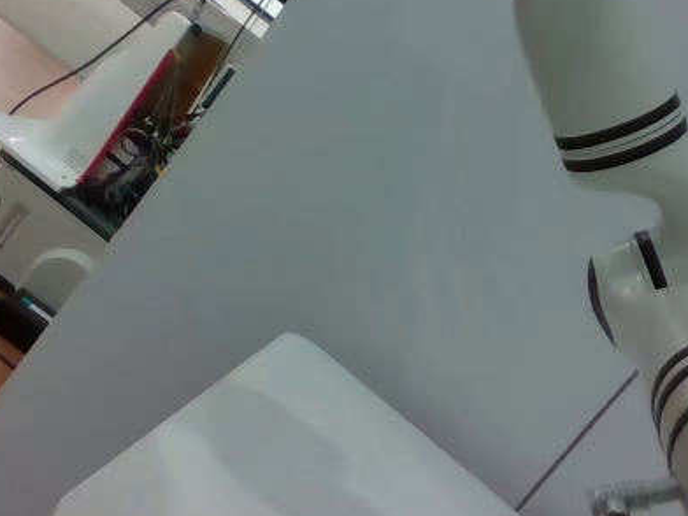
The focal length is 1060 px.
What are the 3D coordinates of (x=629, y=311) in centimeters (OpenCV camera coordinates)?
(12.5, 2.3, 46.3)

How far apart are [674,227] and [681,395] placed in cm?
8.6

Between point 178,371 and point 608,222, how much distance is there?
0.367 m

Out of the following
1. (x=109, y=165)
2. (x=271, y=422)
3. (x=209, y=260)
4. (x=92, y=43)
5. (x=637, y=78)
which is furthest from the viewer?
(x=92, y=43)

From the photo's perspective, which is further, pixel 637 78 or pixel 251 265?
pixel 251 265

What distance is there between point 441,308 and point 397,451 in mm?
117

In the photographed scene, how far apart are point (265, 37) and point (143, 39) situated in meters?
1.447

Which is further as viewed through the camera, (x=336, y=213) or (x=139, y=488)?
(x=336, y=213)

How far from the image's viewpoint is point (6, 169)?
7.633 ft

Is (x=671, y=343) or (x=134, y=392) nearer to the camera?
(x=671, y=343)

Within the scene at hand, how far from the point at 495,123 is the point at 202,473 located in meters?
0.360

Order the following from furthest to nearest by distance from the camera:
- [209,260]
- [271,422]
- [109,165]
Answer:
[109,165], [209,260], [271,422]

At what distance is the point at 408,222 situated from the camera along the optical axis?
2.672ft

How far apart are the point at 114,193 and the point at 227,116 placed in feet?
5.048

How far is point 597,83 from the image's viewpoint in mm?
428

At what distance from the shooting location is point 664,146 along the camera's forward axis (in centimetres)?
43.8

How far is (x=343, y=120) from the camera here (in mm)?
811

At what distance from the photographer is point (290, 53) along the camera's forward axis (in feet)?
2.662

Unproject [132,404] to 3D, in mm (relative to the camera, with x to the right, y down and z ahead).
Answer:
(-175, 121, 899)

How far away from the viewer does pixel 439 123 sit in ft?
2.603

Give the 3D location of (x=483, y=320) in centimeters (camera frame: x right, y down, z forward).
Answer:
(10.7, 4.8, 81.5)

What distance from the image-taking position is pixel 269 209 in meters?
0.839

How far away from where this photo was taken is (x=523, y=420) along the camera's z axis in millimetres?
823
